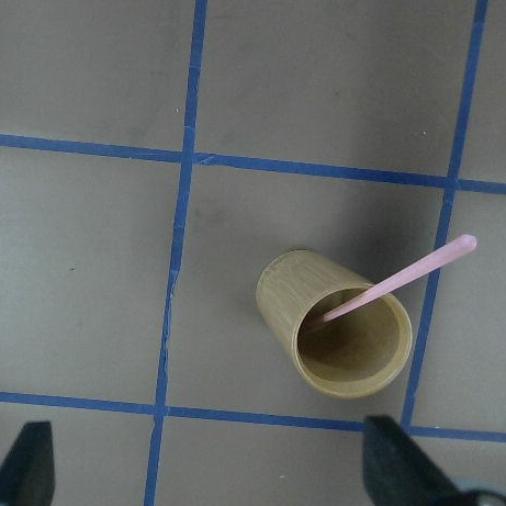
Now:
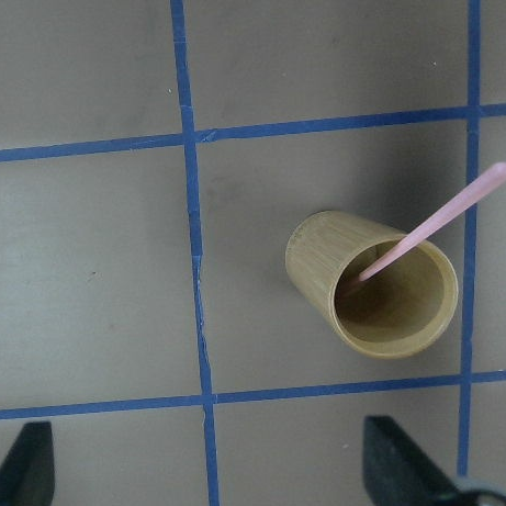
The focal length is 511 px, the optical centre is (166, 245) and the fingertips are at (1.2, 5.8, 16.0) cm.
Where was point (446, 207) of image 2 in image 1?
[412, 267]
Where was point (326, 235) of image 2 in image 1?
[300, 272]
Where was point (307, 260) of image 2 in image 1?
[278, 293]
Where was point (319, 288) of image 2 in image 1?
[286, 320]
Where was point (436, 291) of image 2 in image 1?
[391, 342]
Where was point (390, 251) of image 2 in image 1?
[355, 298]
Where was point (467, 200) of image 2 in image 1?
[432, 263]
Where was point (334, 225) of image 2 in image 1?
[308, 265]
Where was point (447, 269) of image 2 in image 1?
[405, 323]
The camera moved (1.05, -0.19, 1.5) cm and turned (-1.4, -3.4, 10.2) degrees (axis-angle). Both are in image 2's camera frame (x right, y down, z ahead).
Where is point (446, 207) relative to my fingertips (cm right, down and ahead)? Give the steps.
Same point in image 1: (412, 267)
Lens distortion: small
Without the rotation = (412, 267) rotated by (1.4, 3.4, -10.2) degrees = (449, 207)
Disparity in x = 449 − 446 = 3 px, too small to triangulate
Depth ≈ 26.2 cm
Right of the camera = (x − centre x) × depth / focal length = (446 − 166) × 26.2 / 511 = 14.4 cm
Down from the camera = (y − centre y) × depth / focal length = (207 − 245) × 26.2 / 511 = -1.9 cm
From the fingertips = (right, down, depth) − fingertips = (14.4, -1.9, 26.2) − (1.2, 5.8, 16.0) = (13.2, -7.7, 10.2) cm
If I closed now, would that point be between the fingertips? no
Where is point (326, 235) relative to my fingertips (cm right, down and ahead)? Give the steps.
Same point in image 1: (300, 272)
Lens distortion: small
Without the rotation = (300, 272) rotated by (1.4, 3.4, -10.2) degrees = (334, 233)
Disparity in x = 334 − 326 = 8 px, too small to triangulate
Depth ≈ 37.7 cm
Right of the camera = (x − centre x) × depth / focal length = (326 − 166) × 37.7 / 511 = 11.8 cm
Down from the camera = (y − centre y) × depth / focal length = (235 − 245) × 37.7 / 511 = -0.7 cm
From the fingertips = (right, down, depth) − fingertips = (11.8, -0.7, 37.7) − (1.2, 5.8, 16.0) = (10.6, -6.5, 21.7) cm
If I closed now, would that point be between the fingertips? no
